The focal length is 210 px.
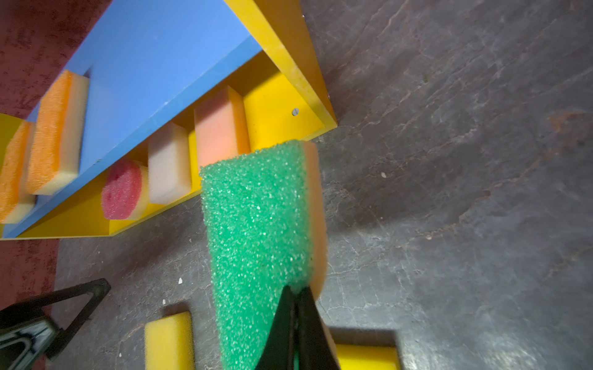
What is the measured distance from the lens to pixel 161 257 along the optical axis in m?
0.355

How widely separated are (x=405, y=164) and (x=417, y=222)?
5.2cm

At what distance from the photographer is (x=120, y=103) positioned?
0.620 feet

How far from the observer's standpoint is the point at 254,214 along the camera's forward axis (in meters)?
0.100

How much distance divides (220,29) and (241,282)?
0.144 meters

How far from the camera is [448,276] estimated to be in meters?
0.173

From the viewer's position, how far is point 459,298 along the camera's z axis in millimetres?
167

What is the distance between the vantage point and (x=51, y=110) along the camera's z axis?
21.9cm

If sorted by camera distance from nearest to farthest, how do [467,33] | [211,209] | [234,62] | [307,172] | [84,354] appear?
[307,172]
[211,209]
[234,62]
[467,33]
[84,354]

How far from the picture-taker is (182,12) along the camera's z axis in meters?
0.163

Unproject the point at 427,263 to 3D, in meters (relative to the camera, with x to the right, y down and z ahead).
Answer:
(0.117, 0.069, 0.181)

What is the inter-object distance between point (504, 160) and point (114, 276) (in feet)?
2.002

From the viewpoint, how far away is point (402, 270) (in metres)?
0.189

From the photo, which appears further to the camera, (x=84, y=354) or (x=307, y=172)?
(x=84, y=354)

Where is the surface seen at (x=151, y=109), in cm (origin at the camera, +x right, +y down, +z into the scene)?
(-10.8, -5.0, 16.0)

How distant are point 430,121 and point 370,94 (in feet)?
0.216

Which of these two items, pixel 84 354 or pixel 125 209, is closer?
pixel 125 209

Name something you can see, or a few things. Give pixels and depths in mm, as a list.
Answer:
- sparkling green-topped foam sponge (257, 218): 99 mm
